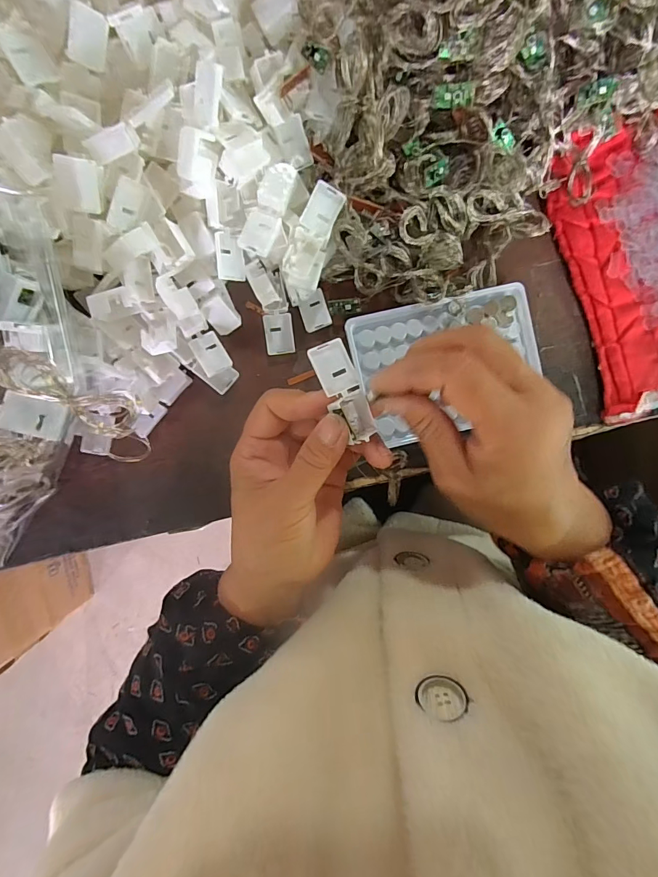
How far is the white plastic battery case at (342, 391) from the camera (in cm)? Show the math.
Opposite edges: (323, 343), (365, 442)
True span ≈ 5.8 cm
Span in the image = √((365 - 323)² + (442 - 343)²) = 108 px
Focal length ≈ 410 px
Distance = focal length × true span / span in the image = 410 × 5.8 / 108 = 22.0 cm
